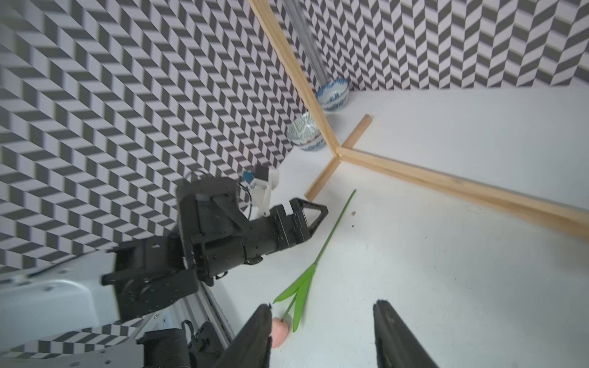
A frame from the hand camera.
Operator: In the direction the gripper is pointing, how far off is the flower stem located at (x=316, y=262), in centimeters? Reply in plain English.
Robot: The forward distance from the fingertips along the gripper's pointing direction to the flower stem located at (x=316, y=262) is 24.1 cm.
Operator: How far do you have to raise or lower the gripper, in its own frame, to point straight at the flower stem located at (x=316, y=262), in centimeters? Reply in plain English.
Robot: The TCP, moving up or down in the tool frame to center on the flower stem located at (x=316, y=262), needs to go 20.8 cm down.
